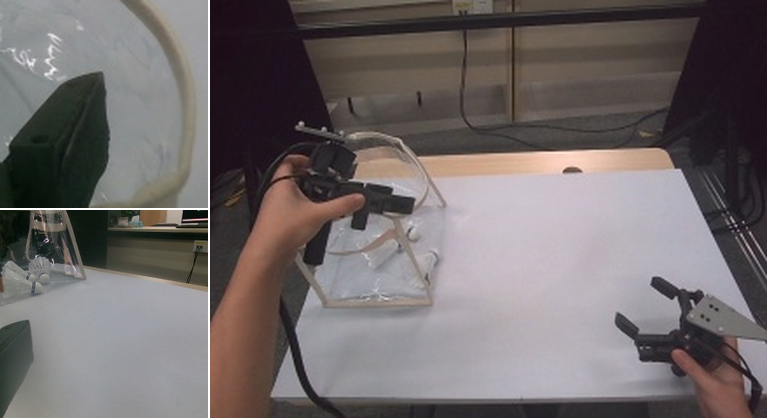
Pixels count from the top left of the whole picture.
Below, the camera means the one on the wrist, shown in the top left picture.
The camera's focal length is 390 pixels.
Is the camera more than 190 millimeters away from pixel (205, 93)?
Yes.
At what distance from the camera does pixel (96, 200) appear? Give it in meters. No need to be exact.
About 0.32 meters.
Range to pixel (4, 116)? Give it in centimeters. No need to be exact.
About 34 centimeters.
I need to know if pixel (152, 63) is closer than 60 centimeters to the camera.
Yes.
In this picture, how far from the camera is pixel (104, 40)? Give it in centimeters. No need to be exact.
About 38 centimeters.
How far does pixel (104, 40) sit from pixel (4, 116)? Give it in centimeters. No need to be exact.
About 12 centimeters.
